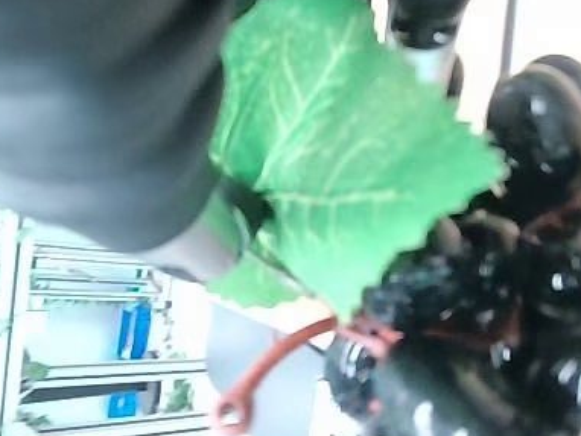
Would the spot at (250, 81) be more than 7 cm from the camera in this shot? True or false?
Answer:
True
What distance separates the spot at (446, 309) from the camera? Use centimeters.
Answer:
Depth: 10 cm.
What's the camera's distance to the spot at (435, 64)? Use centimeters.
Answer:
The depth is 12 cm.
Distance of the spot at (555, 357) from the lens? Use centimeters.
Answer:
The camera is 10 cm from the spot at (555, 357).
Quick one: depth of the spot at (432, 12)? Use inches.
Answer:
4 in or so.
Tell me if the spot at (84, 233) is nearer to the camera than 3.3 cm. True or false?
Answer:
False
